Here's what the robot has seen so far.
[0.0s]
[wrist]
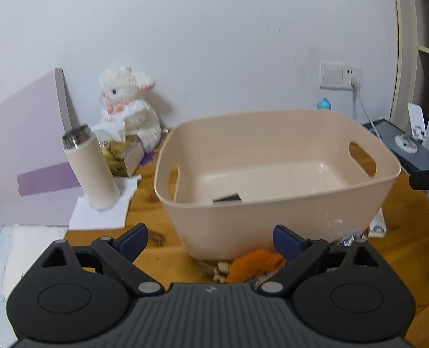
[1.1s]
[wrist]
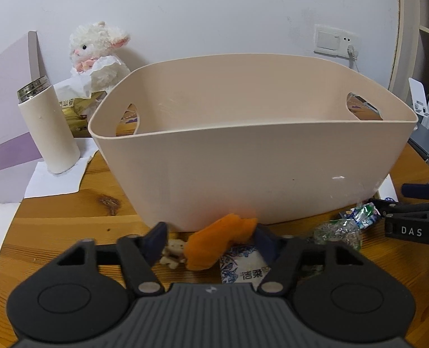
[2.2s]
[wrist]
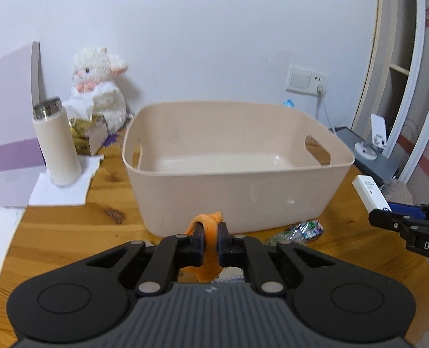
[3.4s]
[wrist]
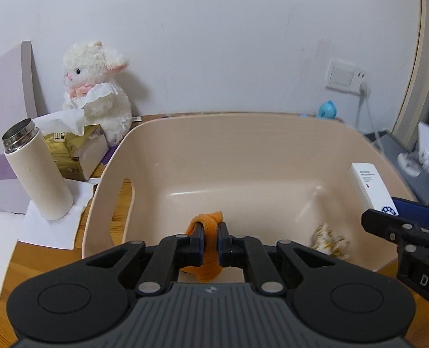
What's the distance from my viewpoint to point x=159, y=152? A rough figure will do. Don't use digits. Ten inches
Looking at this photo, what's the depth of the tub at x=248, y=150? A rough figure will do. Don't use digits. Eleven inches
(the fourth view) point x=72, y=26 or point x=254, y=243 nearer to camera Point x=254, y=243
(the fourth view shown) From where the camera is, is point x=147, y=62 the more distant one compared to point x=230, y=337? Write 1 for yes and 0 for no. 1
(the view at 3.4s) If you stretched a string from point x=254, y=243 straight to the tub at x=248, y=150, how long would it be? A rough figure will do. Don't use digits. Eight inches
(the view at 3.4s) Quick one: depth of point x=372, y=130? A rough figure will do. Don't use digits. Twenty-three inches
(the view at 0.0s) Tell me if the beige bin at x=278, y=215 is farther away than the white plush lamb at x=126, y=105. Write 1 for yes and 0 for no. 0
